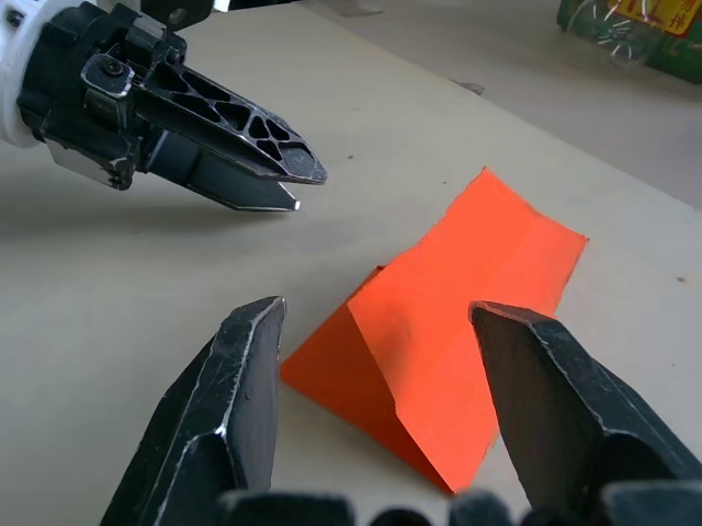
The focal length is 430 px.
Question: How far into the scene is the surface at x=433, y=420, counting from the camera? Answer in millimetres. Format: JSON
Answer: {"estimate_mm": 125}

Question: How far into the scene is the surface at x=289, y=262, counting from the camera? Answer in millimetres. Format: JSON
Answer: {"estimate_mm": 204}

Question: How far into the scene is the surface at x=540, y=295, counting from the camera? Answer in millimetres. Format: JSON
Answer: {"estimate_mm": 171}

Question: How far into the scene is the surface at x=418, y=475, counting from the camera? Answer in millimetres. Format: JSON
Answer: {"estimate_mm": 131}

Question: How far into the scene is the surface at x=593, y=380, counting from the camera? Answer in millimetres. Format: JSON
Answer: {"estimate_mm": 66}

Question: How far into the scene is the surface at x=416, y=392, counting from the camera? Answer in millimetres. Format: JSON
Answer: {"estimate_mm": 122}

